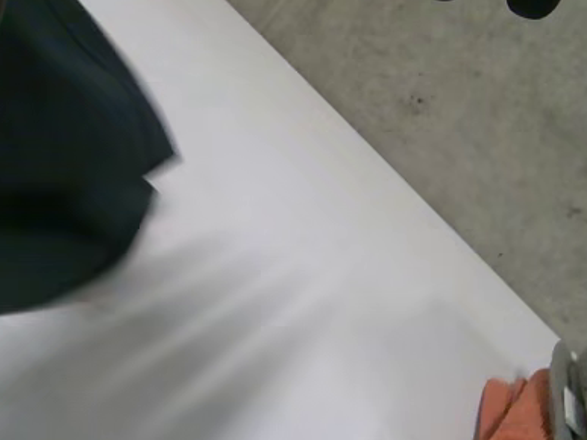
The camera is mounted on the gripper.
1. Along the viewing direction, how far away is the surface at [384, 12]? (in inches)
27 inches
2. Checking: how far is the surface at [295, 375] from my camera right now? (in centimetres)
33 centimetres
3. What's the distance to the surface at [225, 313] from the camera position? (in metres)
0.33 metres
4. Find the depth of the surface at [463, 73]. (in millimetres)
660 millimetres
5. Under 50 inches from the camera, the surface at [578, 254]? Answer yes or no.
yes
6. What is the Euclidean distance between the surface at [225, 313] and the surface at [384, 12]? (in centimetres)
48 centimetres
